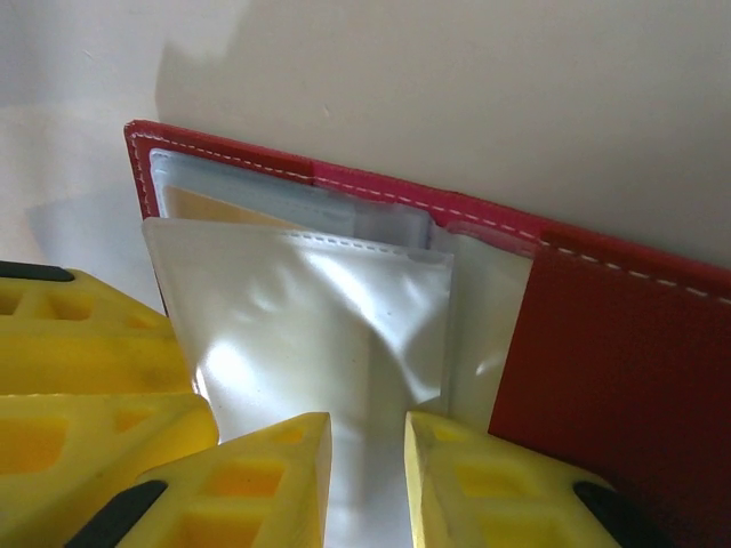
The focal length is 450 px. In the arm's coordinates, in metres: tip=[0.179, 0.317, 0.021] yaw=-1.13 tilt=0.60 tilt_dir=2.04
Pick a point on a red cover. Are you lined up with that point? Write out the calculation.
Red cover: at (617, 354)
Spot straight below the gripper: (369, 434)
Gap right in the picture: about 0.039 m
Gap up in the picture: about 0.035 m
Picture right, in the arm's axes = (cos(yaw), sin(yaw)) = (cos(-1.13), sin(-1.13)) = (0.427, -0.904)
Picture up, in the arm's axes = (-sin(yaw), cos(yaw)) = (0.904, 0.427)
Move = gap right * picture right + gap up * picture up = 0.039 * (0.427, -0.904) + 0.035 * (0.904, 0.427) = (0.048, -0.020) m
New position = tip + move = (0.179, 0.317) + (0.048, -0.020) = (0.227, 0.297) m
Length of the move = sqrt(0.048^2 + (-0.020)^2) = 0.052 m
Lined up (within 0.02 m)? 0.052 >= 0.02, so no
